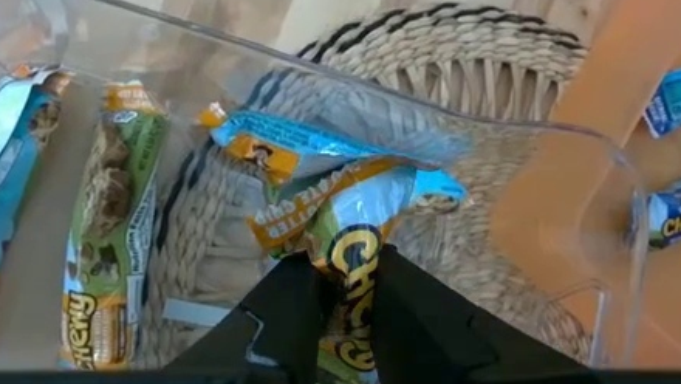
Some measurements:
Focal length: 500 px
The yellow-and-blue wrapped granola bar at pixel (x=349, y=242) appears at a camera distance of 10 cm.
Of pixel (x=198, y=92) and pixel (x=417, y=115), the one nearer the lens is pixel (x=198, y=92).
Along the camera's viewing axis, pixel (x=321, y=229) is 10 cm out.
